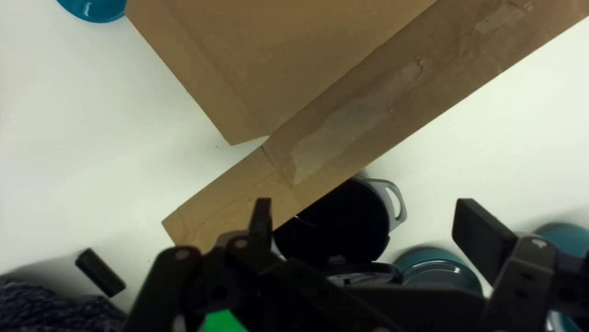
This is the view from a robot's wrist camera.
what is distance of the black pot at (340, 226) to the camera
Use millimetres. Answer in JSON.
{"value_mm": 374}
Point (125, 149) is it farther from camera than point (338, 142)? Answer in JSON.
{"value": true}
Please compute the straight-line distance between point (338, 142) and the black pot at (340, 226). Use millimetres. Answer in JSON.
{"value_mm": 161}
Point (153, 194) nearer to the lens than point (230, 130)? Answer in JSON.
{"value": false}
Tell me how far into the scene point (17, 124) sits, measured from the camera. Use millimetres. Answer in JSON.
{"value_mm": 390}
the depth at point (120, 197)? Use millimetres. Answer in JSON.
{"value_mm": 417}
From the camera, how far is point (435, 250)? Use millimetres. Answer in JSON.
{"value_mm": 423}
